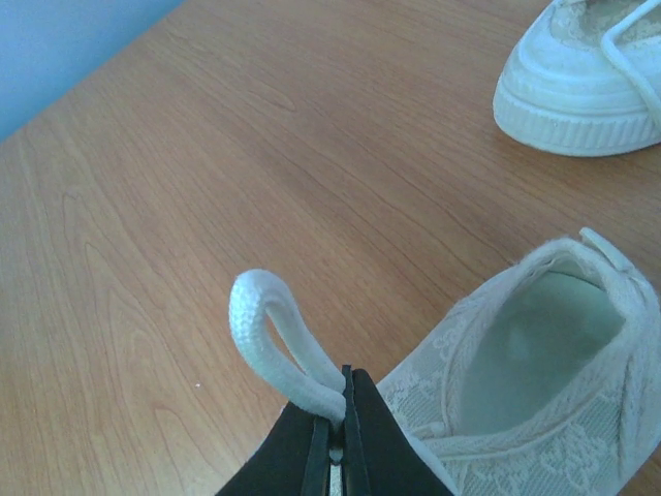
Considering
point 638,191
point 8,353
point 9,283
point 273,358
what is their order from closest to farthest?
point 273,358 → point 638,191 → point 8,353 → point 9,283

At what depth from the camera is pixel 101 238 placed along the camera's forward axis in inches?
13.18

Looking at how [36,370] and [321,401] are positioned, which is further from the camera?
[36,370]

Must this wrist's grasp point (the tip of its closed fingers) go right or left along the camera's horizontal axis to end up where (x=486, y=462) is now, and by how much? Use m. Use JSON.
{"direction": "right", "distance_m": 0.045}

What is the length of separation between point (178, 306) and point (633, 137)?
279 mm

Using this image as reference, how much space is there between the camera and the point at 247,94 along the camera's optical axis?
365 mm

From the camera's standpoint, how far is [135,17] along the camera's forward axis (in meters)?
0.541

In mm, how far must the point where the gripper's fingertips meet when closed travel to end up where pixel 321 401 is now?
22

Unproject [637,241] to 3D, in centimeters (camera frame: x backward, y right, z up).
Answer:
(-19.2, 14.7, 0.3)

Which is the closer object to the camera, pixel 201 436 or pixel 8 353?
pixel 201 436

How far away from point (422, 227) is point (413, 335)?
64mm

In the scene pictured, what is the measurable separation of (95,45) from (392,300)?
0.553 meters

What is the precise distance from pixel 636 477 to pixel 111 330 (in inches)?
11.82

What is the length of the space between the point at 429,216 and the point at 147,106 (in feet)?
1.089

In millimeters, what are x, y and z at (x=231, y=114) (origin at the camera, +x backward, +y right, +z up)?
(-358, -88, 118)

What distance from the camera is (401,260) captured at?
23.1cm

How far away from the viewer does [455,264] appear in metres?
0.219

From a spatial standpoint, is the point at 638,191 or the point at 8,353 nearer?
the point at 638,191

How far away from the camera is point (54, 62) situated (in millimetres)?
516

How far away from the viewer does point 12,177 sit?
44.1 cm

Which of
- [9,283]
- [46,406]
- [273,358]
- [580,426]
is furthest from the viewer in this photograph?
[9,283]

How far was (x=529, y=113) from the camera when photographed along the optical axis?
20.7cm

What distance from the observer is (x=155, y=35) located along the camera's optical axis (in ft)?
1.632

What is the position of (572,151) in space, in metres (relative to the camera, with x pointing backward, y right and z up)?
(-0.207, 0.124, 0.049)

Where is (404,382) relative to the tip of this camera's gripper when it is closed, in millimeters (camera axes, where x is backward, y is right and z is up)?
(-45, 24, -13)

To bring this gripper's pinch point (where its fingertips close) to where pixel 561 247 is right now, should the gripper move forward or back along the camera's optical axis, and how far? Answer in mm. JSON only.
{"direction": "forward", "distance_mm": 23}

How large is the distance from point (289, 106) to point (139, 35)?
0.319 meters
